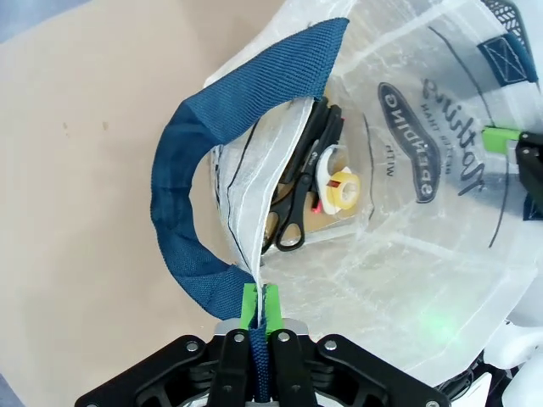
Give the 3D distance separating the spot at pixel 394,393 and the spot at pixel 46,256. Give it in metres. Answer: Roughly 0.430 m in a straight line.
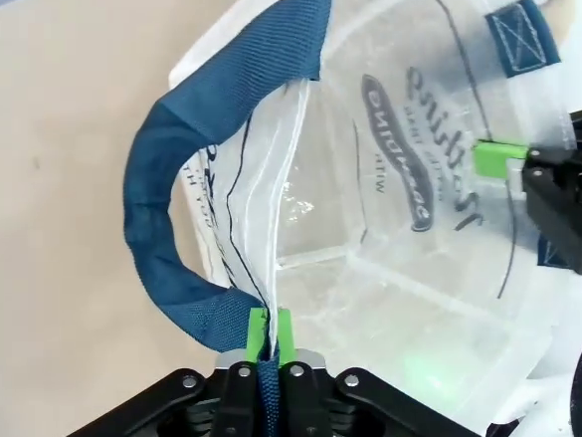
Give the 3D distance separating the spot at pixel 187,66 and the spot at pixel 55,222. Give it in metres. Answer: Roughly 0.215 m in a straight line.
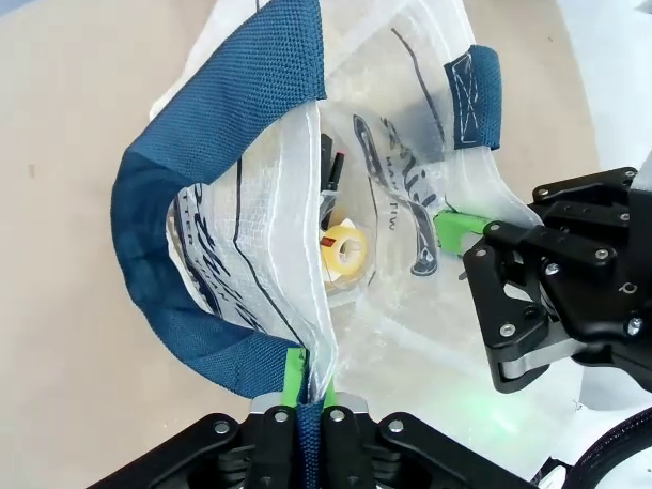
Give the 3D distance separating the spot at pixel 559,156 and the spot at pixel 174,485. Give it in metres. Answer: Roughly 0.666 m in a straight line.
